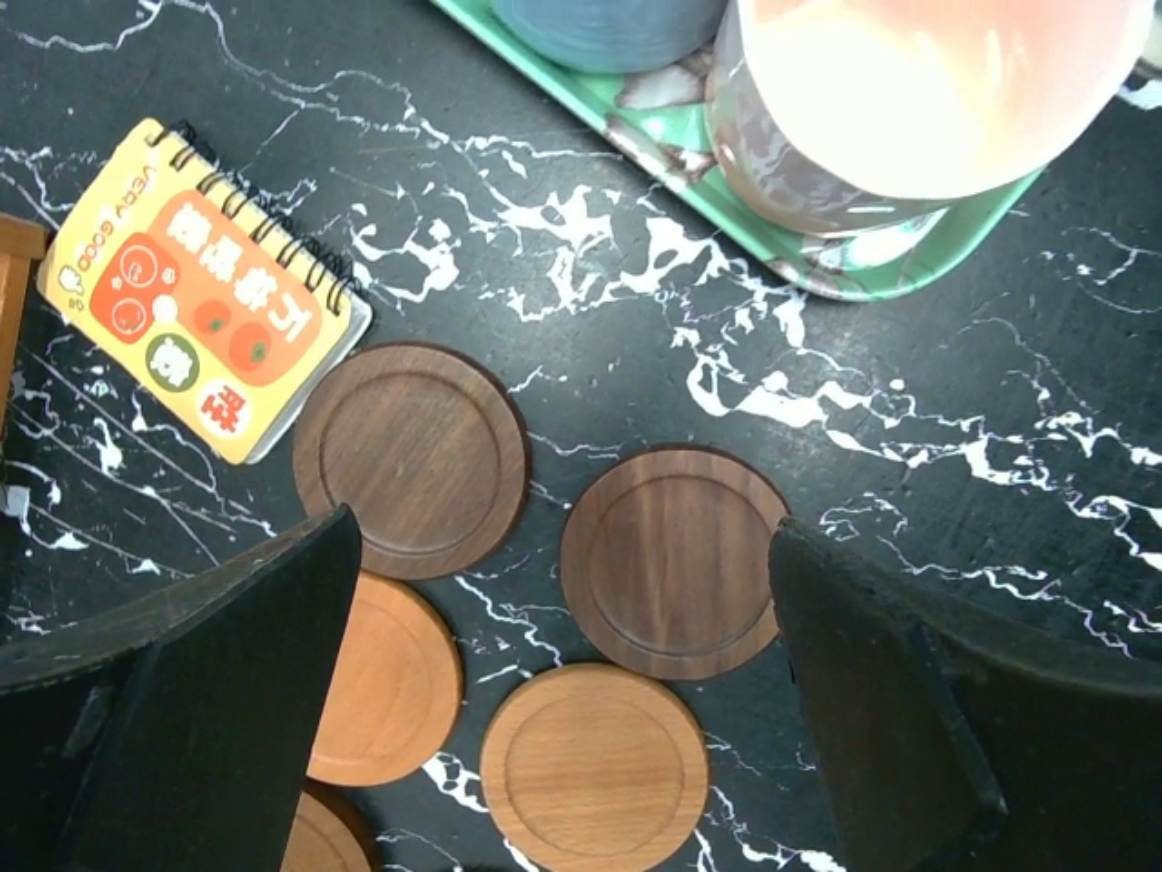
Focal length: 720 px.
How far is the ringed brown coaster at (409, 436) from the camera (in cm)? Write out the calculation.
True span ≈ 8.8 cm
Edges: (328, 375), (500, 542)
Span in the image = √((500 − 328)² + (542 − 375)²) = 240 px
Depth = focal length × true span / span in the image = 720 × 8.8 / 240 = 26.4 cm
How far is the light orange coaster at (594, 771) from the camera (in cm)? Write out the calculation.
True span ≈ 8.7 cm
Edges: (482, 768), (707, 768)
Span in the image = 707 − 482 = 225 px
Depth = focal length × true span / span in the image = 720 × 8.7 / 225 = 27.8 cm
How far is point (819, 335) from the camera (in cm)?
25.4
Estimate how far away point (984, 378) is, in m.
0.252
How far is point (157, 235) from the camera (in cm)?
25.4
